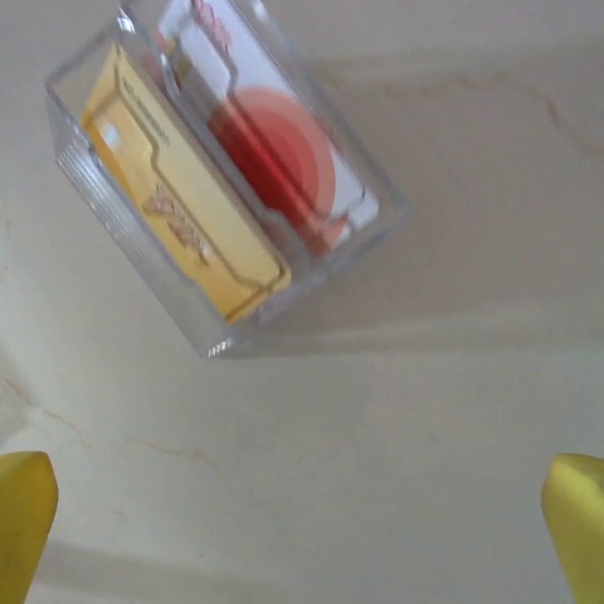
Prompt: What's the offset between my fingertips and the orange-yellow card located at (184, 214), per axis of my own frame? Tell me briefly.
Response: Estimate: 3.8 cm left, 2.5 cm up and 8.9 cm forward.

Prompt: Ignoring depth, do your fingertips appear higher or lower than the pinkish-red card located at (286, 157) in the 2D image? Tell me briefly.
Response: The fingertips are lower in the 2D image.

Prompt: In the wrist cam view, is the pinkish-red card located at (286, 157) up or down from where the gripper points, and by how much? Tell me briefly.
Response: Just 4.4 cm up.

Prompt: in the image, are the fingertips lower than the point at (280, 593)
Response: No.

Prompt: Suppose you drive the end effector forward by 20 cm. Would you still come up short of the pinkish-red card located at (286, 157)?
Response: no

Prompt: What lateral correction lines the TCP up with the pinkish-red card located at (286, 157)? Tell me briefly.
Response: Estimate: 0.4 cm left.

